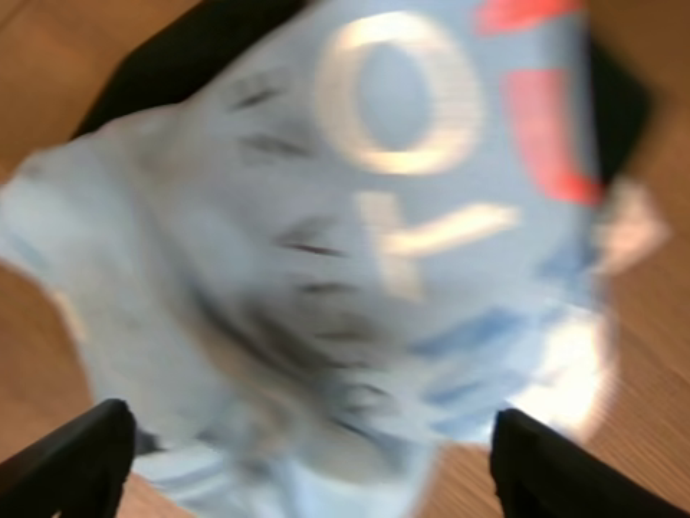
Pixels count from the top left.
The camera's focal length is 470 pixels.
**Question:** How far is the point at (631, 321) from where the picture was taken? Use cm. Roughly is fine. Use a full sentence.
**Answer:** The distance between the lens and the point at (631, 321) is 37cm.

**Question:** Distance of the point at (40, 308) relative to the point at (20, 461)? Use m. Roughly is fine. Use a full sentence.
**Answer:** Measured in 3D, the distance from the point at (20, 461) to the point at (40, 308) is 0.29m.

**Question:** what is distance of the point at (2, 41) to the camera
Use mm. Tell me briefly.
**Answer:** The point at (2, 41) sits 298mm from the camera.

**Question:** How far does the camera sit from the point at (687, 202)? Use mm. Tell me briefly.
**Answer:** The depth of the point at (687, 202) is 383mm.

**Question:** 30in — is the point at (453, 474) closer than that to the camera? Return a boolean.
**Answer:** True

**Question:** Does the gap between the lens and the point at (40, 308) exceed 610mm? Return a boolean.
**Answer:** False

